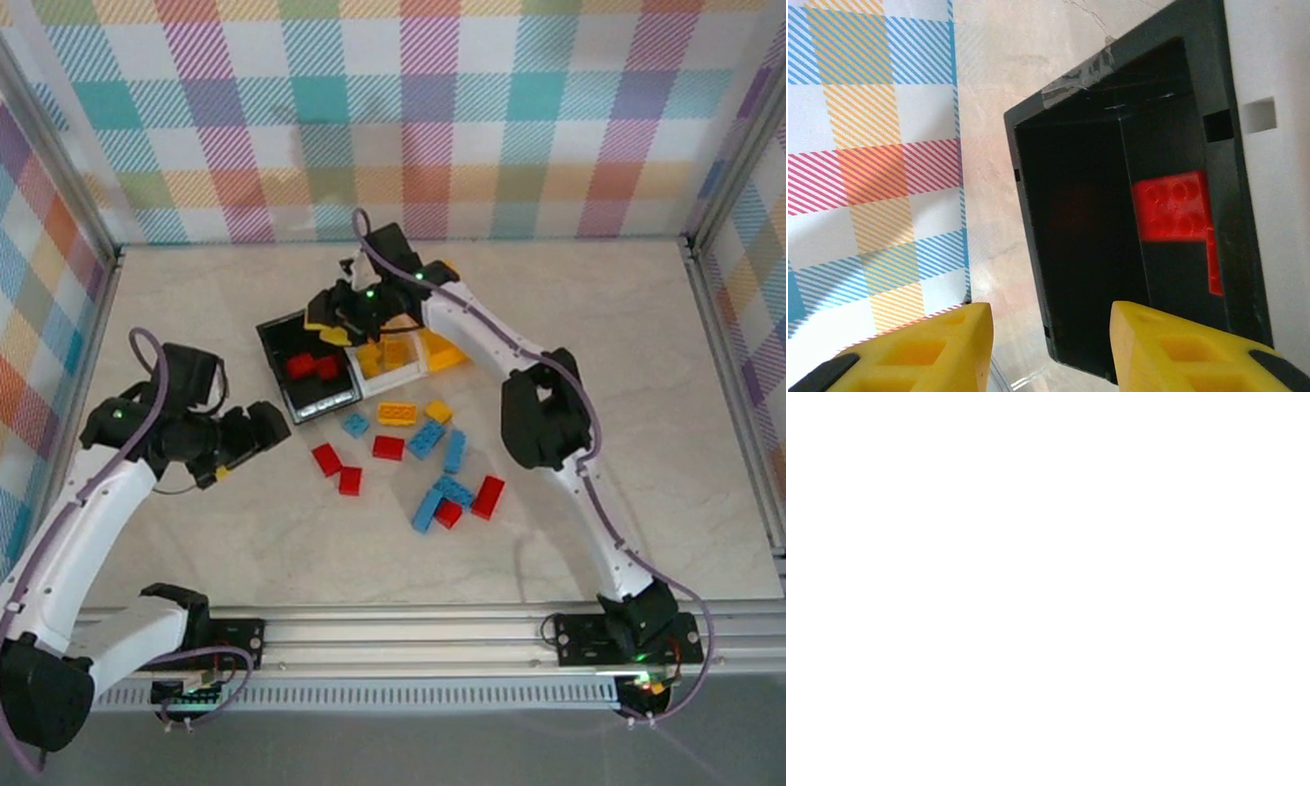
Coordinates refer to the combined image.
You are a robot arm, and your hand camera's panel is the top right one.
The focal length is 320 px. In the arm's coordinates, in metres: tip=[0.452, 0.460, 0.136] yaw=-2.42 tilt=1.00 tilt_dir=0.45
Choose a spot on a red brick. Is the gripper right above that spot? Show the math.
Red brick: at (1171, 208)
Spot straight below the gripper: (1245, 237)
Error right in the image ~ -0.026 m
Error up in the image ~ 0.011 m
Image right, in the arm's axes = (cos(yaw), sin(yaw)) = (cos(-2.42), sin(-2.42)) = (-0.751, -0.661)
Image up, in the arm's axes = (-sin(yaw), cos(yaw)) = (0.661, -0.751)
Move = error right * image right + error up * image up = -0.026 * (-0.751, -0.661) + 0.011 * (0.661, -0.751) = (0.027, 0.009) m
Goal = tip + move = (0.452, 0.460) + (0.027, 0.009) = (0.479, 0.469) m
Distance to move = sqrt(0.027**2 + 0.009**2) = 0.028 m
Lined up (within 0.02 m)? 0.028 >= 0.02, so no
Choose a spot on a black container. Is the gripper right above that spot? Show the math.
Black container: at (1069, 212)
Spot straight below the gripper: (1245, 237)
Error right in the image ~ -0.073 m
Error up in the image ~ 0.004 m
Image right, in the arm's axes = (cos(yaw), sin(yaw)) = (cos(-2.42), sin(-2.42)) = (-0.751, -0.661)
Image up, in the arm's axes = (-sin(yaw), cos(yaw)) = (0.661, -0.751)
Move = error right * image right + error up * image up = -0.073 * (-0.751, -0.661) + 0.004 * (0.661, -0.751) = (0.057, 0.045) m
Goal = tip + move = (0.452, 0.460) + (0.057, 0.045) = (0.509, 0.505) m
Distance to move = sqrt(0.057**2 + 0.045**2) = 0.073 m
Lined up (within 0.02 m)? 0.073 >= 0.02, so no
